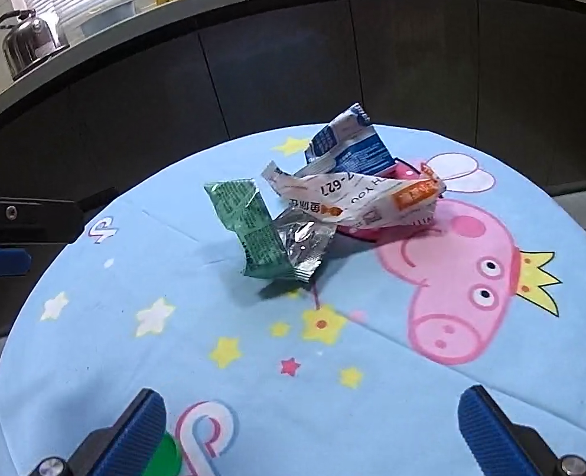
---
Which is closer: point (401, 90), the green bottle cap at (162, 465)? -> The green bottle cap at (162, 465)
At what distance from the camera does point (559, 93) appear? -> 0.852m
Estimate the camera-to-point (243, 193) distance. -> 0.262m
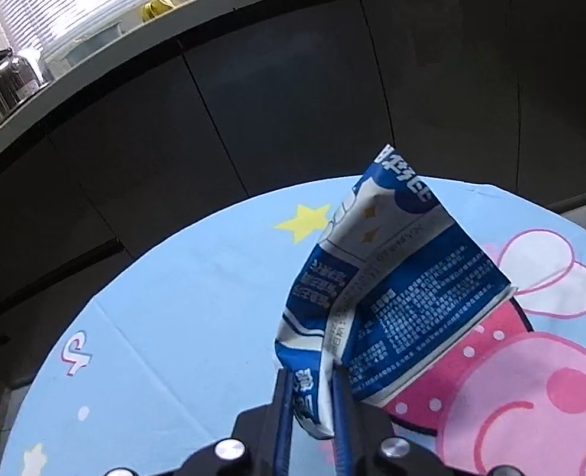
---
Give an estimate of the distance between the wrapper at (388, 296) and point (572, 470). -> 0.129m
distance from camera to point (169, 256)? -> 0.351m
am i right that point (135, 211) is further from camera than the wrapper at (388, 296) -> Yep
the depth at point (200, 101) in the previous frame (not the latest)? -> 0.799m
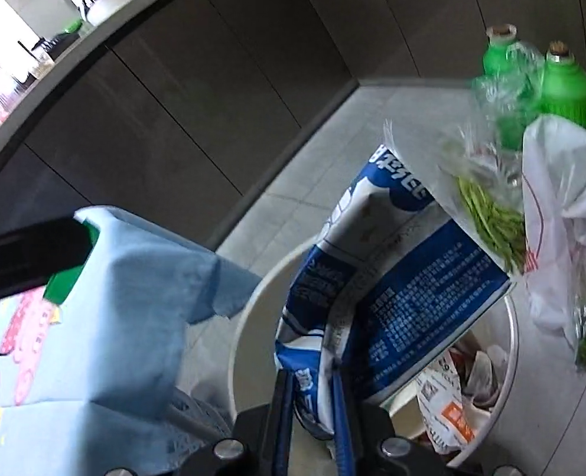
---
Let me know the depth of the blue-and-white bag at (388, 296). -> 0.130m
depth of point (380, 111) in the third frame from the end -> 0.871m
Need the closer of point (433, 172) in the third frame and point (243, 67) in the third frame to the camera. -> Point (433, 172) in the third frame
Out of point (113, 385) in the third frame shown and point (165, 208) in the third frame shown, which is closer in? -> Point (113, 385) in the third frame shown
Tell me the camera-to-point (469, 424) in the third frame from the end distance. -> 0.093m
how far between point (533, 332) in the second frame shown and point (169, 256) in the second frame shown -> 0.320m
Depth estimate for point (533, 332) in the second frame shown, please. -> 0.169m
